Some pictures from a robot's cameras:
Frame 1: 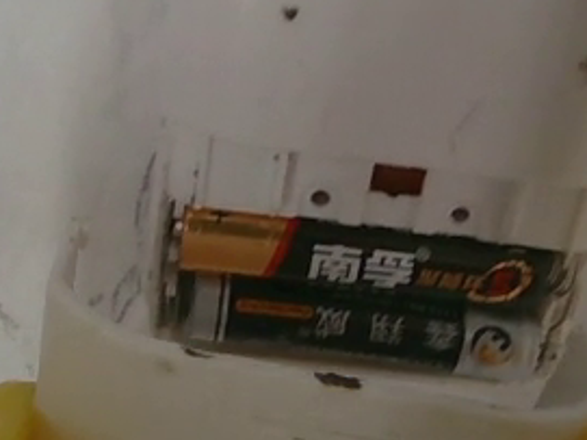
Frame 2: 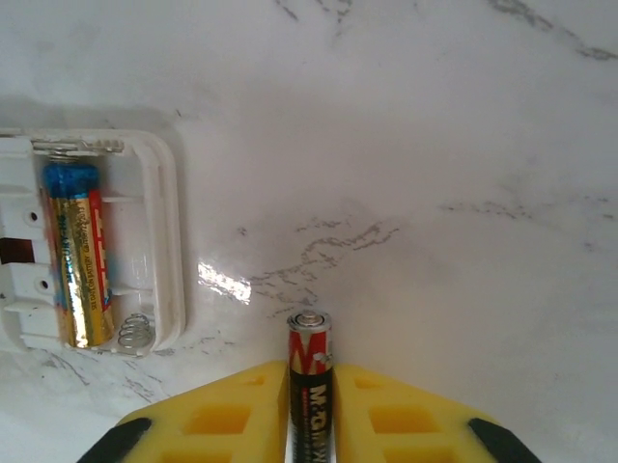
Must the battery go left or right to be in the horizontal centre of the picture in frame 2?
right
